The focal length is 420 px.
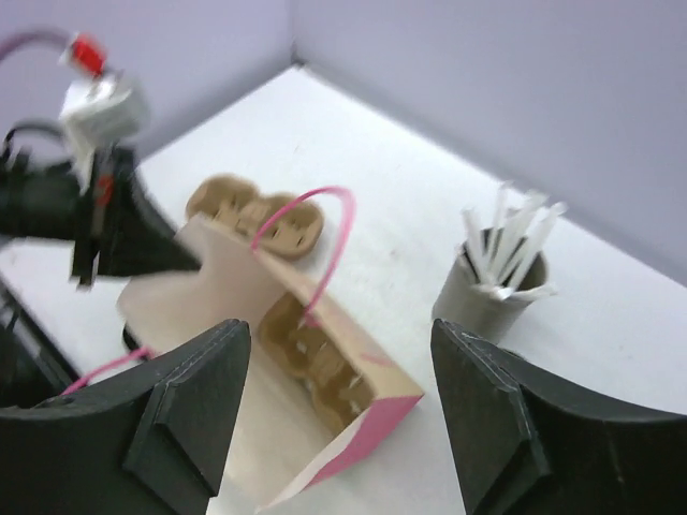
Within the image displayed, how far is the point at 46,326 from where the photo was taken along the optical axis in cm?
60.4

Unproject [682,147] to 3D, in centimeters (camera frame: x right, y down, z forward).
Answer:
(45.6, -14.5, 55.9)

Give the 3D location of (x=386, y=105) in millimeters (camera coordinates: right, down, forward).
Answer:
(96, -317, 889)

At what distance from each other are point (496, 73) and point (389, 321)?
0.433m

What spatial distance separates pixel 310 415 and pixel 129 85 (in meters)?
0.420

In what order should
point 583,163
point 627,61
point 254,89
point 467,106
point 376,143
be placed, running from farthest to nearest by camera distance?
1. point 254,89
2. point 376,143
3. point 467,106
4. point 583,163
5. point 627,61

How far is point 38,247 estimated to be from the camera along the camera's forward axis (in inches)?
26.79

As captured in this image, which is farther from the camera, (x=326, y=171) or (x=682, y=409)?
(x=326, y=171)

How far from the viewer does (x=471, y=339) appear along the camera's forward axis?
0.114 m

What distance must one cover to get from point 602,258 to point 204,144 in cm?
73.8

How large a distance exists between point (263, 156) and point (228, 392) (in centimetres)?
72.8

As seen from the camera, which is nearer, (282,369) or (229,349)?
(229,349)

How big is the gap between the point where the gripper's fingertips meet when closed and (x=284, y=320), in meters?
0.401

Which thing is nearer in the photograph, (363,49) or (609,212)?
(609,212)

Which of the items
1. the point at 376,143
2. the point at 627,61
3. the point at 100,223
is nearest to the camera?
the point at 100,223

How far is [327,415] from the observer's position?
0.501 meters

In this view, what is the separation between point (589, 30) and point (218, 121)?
65.2cm

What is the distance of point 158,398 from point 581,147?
2.415 feet

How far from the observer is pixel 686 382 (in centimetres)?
57.3

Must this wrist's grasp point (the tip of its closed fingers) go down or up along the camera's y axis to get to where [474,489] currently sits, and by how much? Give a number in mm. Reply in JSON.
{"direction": "down", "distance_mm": 37}

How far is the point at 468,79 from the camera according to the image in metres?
0.718

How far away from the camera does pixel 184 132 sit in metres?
0.886

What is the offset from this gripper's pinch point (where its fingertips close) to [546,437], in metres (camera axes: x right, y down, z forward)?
(0.035, 0.010, -0.084)

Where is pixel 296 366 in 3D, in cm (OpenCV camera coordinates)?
(-5.7, 14.1, 53.9)

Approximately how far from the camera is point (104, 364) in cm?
57.5

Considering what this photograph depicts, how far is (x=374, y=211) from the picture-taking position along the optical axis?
731 mm

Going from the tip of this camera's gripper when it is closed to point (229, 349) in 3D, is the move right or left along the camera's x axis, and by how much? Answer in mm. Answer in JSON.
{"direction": "left", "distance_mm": 29}
